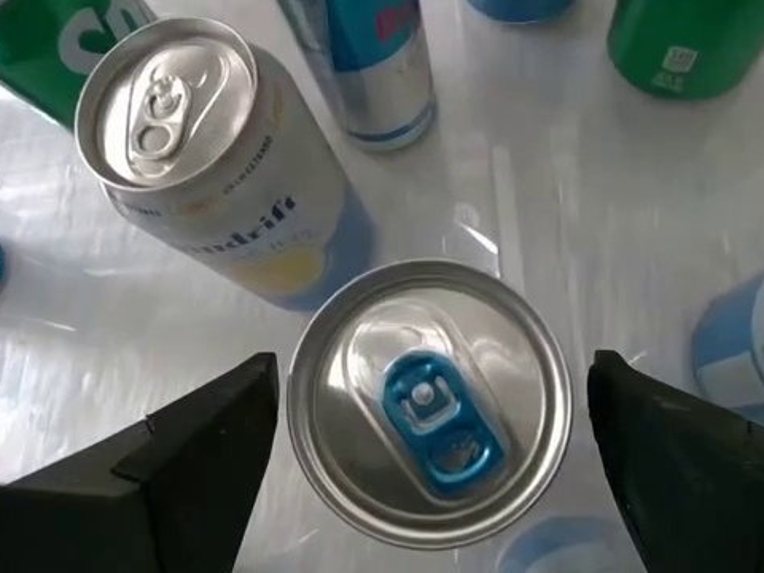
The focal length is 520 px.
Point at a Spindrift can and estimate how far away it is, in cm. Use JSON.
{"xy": [202, 144], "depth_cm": 13.4}
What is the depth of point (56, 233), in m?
0.291
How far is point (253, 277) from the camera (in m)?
0.183
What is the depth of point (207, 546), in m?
0.075
